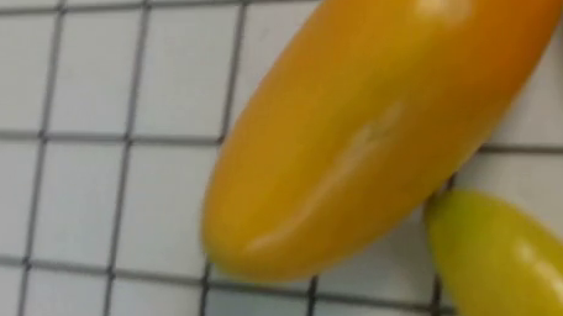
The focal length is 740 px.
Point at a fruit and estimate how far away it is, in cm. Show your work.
Location: (419, 51)
Opposite edges: (296, 36), (458, 164)
Size in pixels = sqrt((458 - 296)^2 + (164 - 36)^2) = 206 px
True size ≈ 6.0 cm
Distance = focal length * true size / size in pixels = 740 * 6.0 / 206 = 21.6 cm
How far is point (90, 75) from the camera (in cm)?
32.1
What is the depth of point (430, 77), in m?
0.196
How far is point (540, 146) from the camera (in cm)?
23.9
